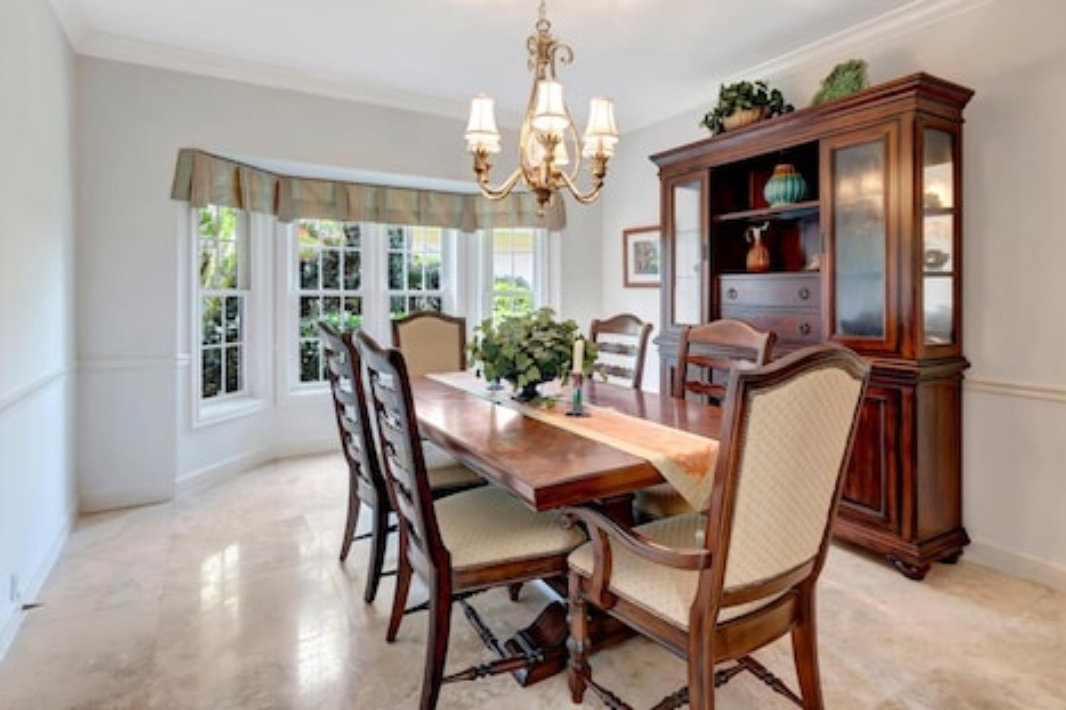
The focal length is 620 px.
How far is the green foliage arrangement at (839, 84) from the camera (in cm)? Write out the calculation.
Edges: (811, 99), (868, 78)
Physical size ≈ 28.9 cm
Size in pixels = √((868 - 811)² + (99 - 78)²) = 61 px
Distance from the camera = focal length · physical size / size in pixels = 620 · 28.9 / 61 = 293.7 cm
